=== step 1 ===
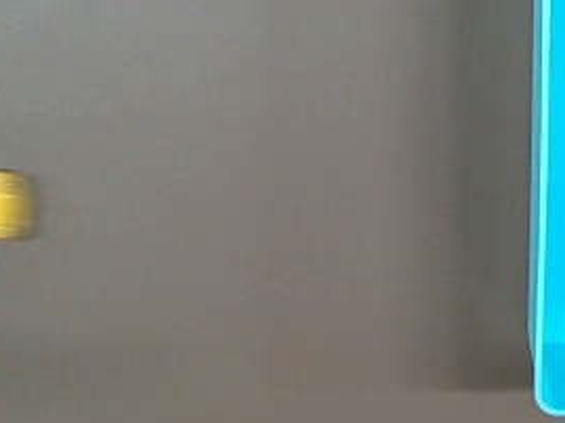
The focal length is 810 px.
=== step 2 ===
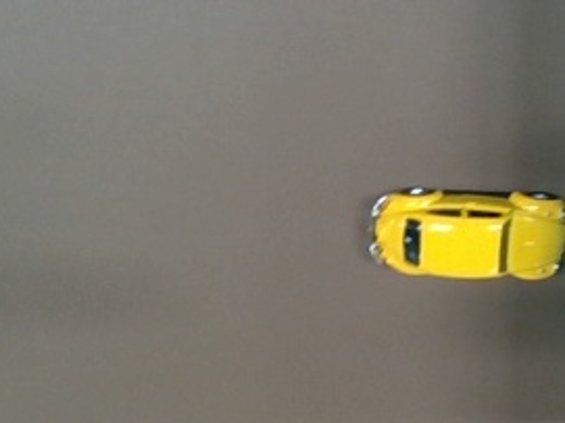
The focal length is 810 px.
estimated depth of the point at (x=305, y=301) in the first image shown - 57.9cm
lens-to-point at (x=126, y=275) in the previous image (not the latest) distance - 59.5cm
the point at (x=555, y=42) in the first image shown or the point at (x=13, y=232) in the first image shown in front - The point at (x=555, y=42) in the first image shown
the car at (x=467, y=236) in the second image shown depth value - 42.4cm
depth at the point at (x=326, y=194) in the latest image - 45.8cm
